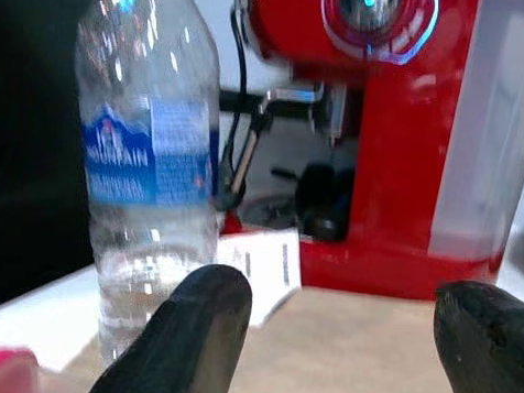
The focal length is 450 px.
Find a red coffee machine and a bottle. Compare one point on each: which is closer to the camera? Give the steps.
Red coffee machine: at (433, 77), depth ≈ 31.9 cm
Bottle: at (146, 63), depth ≈ 18.4 cm
Comparison: 18.4 < 31.9
Closer to the camera: bottle
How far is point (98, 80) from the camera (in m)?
0.187
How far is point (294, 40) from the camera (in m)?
0.338
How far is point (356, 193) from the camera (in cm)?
36.0
